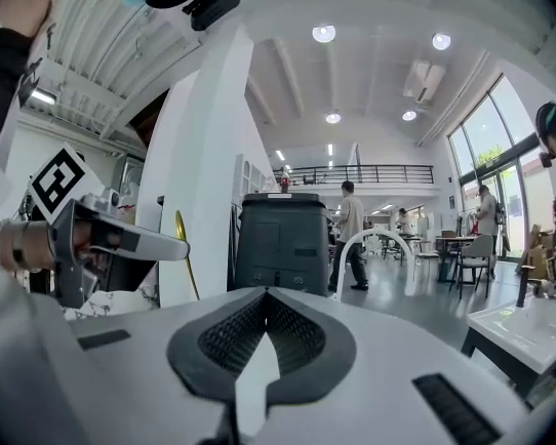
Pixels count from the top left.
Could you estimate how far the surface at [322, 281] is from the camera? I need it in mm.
815 mm
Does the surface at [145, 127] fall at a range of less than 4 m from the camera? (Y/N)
Y
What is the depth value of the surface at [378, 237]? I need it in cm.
490.4 cm
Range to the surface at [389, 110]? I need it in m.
4.065 m
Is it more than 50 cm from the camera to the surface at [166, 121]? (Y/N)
Y
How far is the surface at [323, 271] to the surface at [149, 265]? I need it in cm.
81.7 cm
